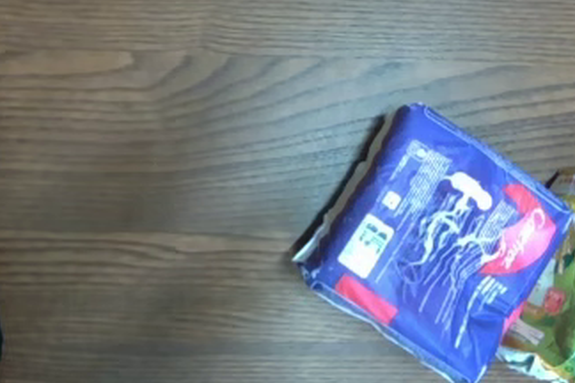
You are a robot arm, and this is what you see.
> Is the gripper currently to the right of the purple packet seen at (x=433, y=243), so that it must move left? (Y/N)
N
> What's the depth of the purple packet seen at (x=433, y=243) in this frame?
Roughly 0.341m from the viewpoint.
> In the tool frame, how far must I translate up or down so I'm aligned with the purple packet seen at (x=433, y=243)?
Move the gripper 0.146m down.
